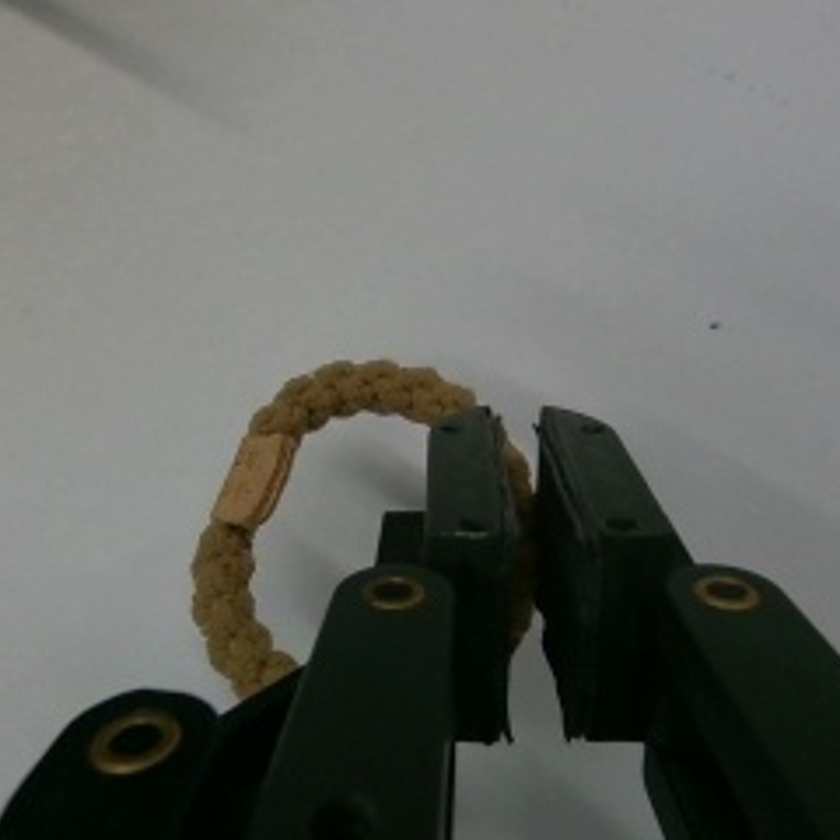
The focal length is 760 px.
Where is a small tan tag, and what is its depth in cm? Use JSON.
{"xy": [267, 449], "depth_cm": 10.5}
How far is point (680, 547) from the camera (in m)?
0.08
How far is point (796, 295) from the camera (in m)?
0.16
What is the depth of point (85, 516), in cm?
15.0
